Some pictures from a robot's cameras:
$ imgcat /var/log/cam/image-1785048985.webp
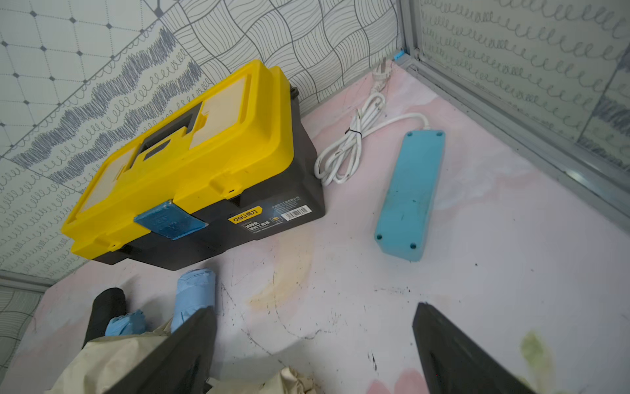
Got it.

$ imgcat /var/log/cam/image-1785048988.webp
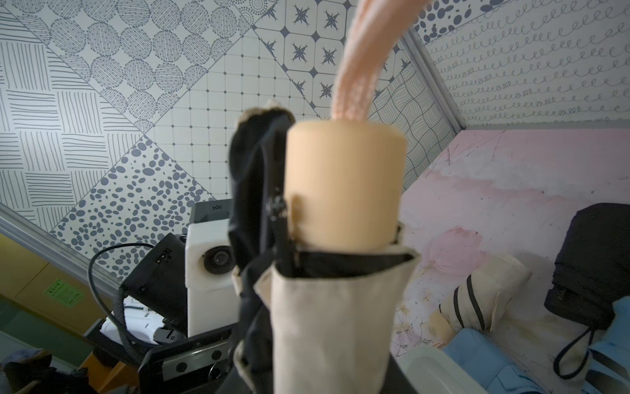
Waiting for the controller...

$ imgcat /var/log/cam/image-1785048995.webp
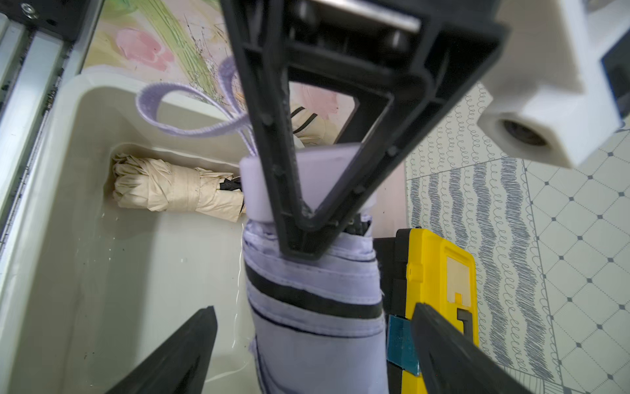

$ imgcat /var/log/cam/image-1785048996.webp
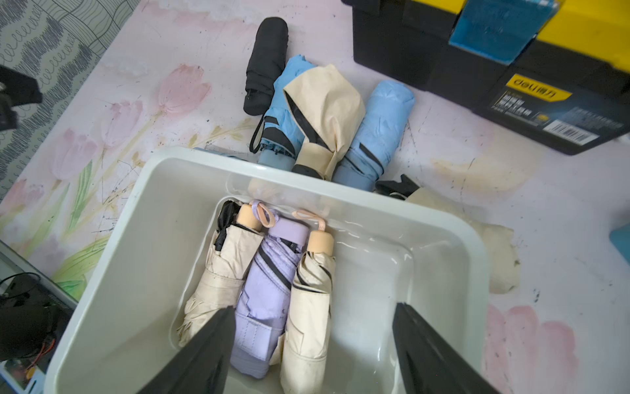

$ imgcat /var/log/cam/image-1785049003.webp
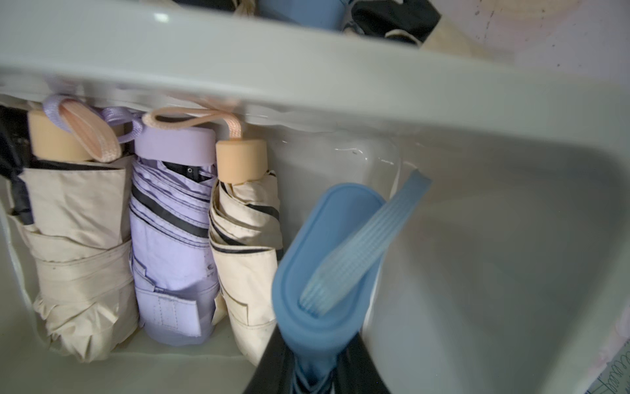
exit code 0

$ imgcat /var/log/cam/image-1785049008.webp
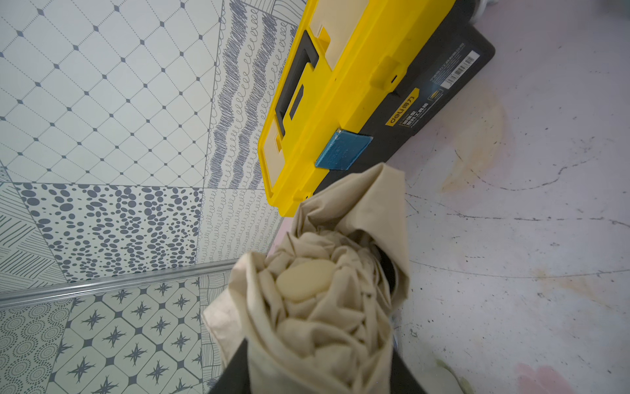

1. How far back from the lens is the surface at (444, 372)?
approx. 297 mm
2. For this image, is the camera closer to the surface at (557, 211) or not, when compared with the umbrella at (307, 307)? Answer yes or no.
no
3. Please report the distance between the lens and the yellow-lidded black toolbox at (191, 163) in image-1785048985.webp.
approx. 229 mm
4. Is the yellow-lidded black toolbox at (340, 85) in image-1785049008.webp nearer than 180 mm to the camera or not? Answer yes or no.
no
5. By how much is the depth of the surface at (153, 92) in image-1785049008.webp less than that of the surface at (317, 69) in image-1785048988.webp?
182 mm
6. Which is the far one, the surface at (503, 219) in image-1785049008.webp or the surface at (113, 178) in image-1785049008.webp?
the surface at (113, 178) in image-1785049008.webp
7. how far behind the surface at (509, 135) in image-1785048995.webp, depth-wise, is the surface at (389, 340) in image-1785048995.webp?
approx. 272 mm
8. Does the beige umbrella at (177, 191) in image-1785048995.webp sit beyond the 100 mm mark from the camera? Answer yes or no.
yes
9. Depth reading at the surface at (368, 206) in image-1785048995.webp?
approx. 82 mm
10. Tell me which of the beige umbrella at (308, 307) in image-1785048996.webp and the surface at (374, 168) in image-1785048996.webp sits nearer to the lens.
the beige umbrella at (308, 307) in image-1785048996.webp
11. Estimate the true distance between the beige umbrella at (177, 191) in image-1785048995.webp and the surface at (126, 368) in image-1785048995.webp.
approx. 198 mm
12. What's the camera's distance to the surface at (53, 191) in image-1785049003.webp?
approx. 119 mm
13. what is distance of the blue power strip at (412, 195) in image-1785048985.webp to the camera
approx. 258 mm
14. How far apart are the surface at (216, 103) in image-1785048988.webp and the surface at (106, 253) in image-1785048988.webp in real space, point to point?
approx. 456 mm
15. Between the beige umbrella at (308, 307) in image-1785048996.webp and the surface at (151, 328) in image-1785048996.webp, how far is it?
approx. 185 mm
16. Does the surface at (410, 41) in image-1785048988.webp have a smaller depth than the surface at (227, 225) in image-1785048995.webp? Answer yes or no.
no
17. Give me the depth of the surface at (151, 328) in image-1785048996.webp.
approx. 250 mm
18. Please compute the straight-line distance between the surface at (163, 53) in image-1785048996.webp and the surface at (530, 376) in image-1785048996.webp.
approx. 747 mm
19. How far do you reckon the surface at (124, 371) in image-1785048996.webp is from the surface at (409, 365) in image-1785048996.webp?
approx. 276 mm
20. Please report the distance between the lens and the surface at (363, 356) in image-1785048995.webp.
approx. 92 mm
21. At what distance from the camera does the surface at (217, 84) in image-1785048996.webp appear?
approx. 417 mm
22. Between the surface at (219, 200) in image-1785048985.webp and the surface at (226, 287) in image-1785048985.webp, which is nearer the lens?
the surface at (219, 200) in image-1785048985.webp
